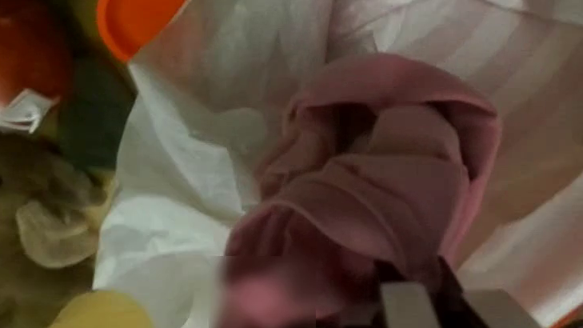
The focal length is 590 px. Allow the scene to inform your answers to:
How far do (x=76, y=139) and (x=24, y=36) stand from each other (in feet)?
0.289

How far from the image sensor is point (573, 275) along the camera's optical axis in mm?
283

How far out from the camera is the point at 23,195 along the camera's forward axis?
35.6 centimetres

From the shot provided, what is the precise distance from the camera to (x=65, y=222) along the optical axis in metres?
0.372

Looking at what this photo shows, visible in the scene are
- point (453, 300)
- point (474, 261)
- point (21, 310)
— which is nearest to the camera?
point (453, 300)

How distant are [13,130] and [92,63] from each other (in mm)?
60

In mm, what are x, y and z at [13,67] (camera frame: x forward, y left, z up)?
(290, 133, 46)

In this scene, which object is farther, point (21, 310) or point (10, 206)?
point (21, 310)

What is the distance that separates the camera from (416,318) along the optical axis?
0.385 feet

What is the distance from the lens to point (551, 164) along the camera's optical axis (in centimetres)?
30.6

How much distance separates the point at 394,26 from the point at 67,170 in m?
0.222

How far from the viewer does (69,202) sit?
0.381 metres

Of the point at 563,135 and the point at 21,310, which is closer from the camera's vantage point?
the point at 563,135

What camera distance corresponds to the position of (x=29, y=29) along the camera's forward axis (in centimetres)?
29.6

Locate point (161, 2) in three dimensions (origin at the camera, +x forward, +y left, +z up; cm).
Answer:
(29.6, 6.3, 7.8)

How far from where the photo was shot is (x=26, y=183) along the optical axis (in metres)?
0.355

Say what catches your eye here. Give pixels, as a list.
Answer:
- cloth [383, 162]
